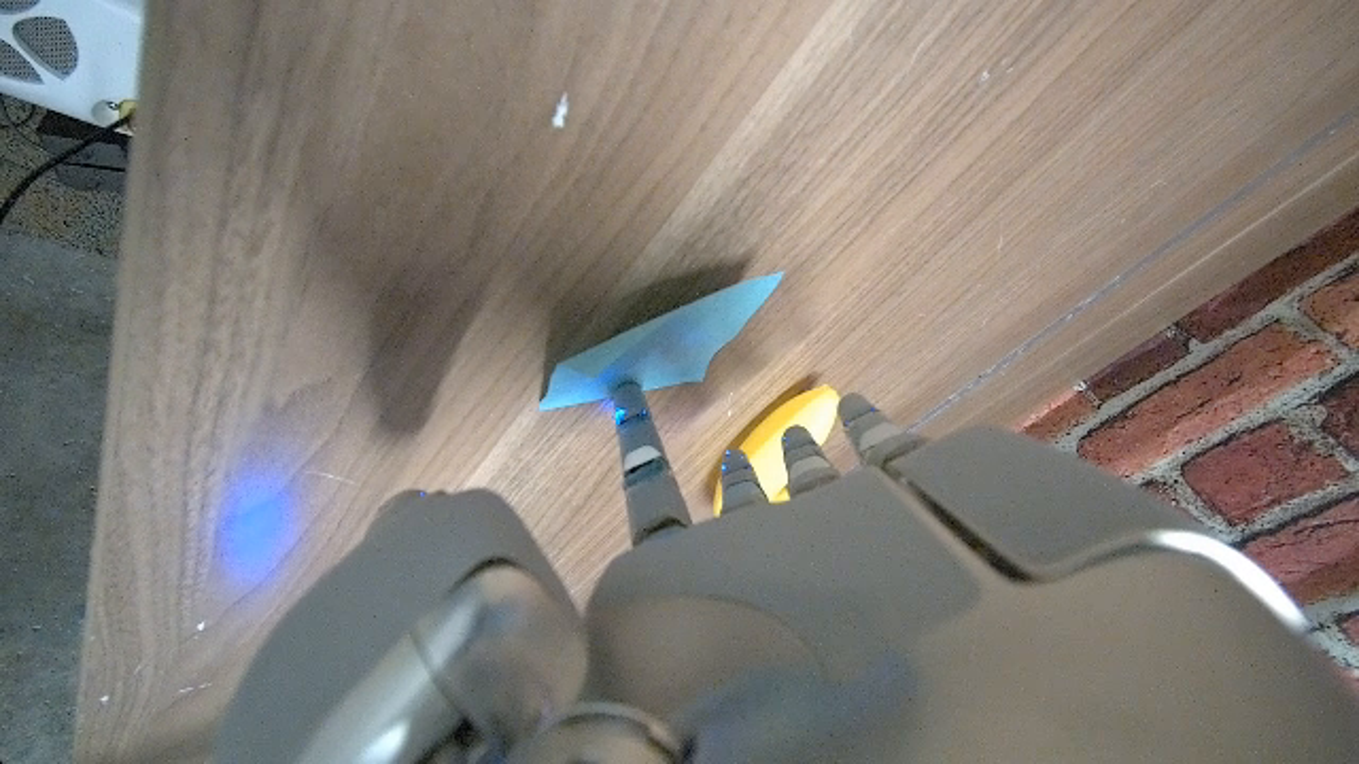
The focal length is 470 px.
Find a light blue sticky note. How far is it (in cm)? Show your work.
Position in the image: (659, 357)
Edge pixels: (540, 409), (751, 317)
Size in pixels = sqrt((751 - 540)**2 + (409 - 317)**2) = 230 px
True size ~ 9.4 cm
Distance = focal length * true size / size in pixels = 470 * 9.4 / 230 = 19.2 cm
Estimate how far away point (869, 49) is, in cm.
13.1
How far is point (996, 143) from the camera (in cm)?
18.0
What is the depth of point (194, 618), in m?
0.214
